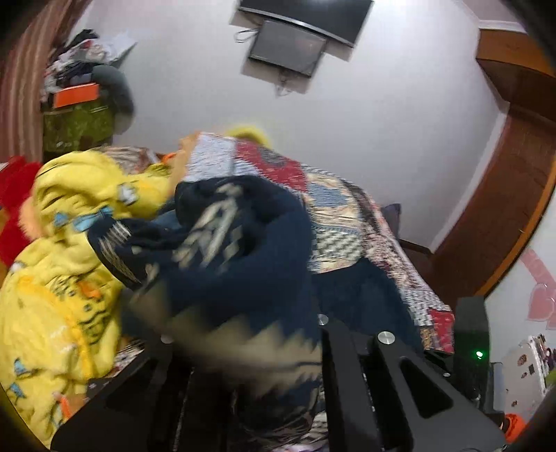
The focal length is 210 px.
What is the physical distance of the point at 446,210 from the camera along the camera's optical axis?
164.2 cm

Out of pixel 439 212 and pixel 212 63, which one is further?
pixel 439 212

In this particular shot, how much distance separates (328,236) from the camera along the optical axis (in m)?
0.474

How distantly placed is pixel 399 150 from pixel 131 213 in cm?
161.5

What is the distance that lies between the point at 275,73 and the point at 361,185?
0.983 meters

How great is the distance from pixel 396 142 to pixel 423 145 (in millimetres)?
272

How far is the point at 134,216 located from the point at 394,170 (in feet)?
5.349

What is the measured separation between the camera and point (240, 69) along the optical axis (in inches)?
39.32

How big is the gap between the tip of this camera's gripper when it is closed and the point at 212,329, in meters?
0.082

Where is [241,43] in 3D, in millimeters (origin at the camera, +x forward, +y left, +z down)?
(897, 215, -1056)

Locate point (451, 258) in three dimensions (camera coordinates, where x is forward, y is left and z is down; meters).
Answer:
(1.566, -1.716, 0.347)

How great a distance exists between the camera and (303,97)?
3.670 ft

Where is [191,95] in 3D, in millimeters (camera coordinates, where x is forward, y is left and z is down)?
(1062, 537, -792)

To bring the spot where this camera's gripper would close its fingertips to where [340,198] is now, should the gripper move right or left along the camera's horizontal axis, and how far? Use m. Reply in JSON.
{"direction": "right", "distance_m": 0.182}

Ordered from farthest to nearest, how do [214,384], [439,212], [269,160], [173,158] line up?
[439,212] > [269,160] > [173,158] > [214,384]

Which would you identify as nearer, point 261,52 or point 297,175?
point 297,175

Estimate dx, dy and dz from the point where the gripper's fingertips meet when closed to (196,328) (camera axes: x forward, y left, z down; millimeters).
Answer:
(-80, 23, -6)

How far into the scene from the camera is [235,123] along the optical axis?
1200 mm

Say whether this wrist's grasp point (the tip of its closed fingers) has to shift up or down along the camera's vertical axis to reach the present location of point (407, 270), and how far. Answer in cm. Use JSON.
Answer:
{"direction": "down", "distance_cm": 10.9}

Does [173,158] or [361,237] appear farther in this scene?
[361,237]

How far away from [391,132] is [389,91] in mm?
304

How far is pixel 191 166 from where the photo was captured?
16.44 inches

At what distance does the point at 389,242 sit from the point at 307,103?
96.4 centimetres

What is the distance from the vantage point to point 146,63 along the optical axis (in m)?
0.871

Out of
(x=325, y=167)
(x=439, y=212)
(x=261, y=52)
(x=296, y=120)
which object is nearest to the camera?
(x=261, y=52)

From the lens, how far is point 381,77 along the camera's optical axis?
39.88 inches

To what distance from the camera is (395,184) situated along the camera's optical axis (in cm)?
147.6
